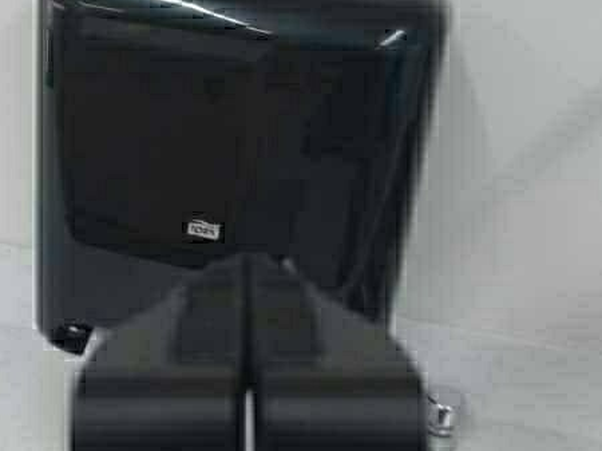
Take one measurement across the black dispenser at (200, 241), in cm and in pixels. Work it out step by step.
Actual span ≈ 28.2 cm
Edge pixels: (37, 239), (401, 244)
Span in pixels = √((401 − 37)² + (244 − 239)²) = 364 px
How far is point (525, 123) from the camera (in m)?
0.758
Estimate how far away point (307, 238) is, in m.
0.648
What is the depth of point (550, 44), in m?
0.730
